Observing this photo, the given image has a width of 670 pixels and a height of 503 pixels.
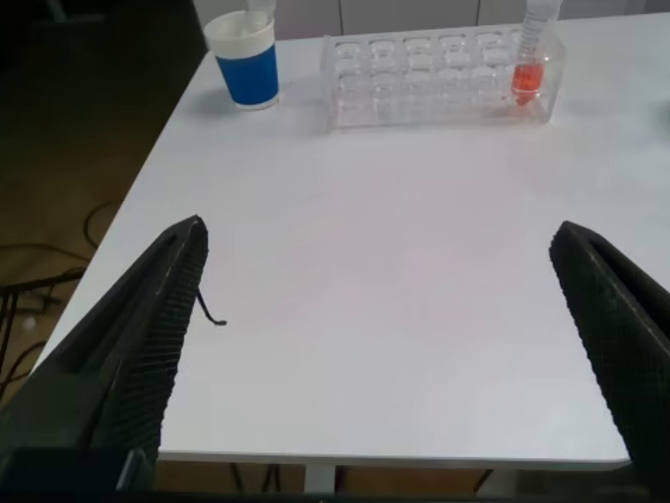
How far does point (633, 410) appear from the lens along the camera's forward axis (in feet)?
0.281

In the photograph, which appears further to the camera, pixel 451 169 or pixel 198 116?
pixel 198 116

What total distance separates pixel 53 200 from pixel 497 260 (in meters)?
1.872

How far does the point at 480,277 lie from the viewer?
1.150 feet

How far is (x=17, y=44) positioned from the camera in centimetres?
274.7

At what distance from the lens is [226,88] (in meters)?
0.586

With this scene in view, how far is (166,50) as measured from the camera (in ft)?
8.112

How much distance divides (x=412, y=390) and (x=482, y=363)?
51 mm

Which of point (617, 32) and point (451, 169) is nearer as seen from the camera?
point (451, 169)

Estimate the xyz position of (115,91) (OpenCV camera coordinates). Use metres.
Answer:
(-1.106, -0.805, 2.258)

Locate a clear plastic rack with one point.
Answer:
(436, 77)

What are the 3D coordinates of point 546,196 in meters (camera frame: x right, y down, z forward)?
(0.188, -0.049, 0.399)

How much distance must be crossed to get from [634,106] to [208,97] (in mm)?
492

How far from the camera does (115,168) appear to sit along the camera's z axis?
184.3 cm

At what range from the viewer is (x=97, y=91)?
2278mm

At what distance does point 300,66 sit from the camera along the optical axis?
602 mm

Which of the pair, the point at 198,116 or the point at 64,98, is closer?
the point at 198,116

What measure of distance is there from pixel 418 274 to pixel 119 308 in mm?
292
